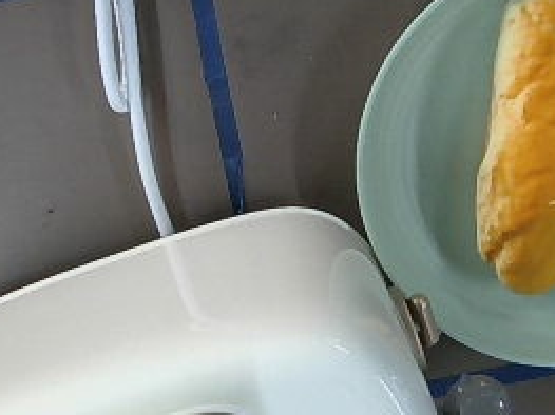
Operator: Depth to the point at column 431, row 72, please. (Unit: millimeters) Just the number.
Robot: 456
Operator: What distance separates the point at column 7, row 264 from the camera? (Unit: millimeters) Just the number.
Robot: 483
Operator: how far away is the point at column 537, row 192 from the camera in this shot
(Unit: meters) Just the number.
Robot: 0.433
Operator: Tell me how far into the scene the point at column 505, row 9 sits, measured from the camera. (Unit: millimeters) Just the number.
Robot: 445
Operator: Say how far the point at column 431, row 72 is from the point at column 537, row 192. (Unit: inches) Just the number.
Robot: 2.9
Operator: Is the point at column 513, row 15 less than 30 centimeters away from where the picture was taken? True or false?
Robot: False.
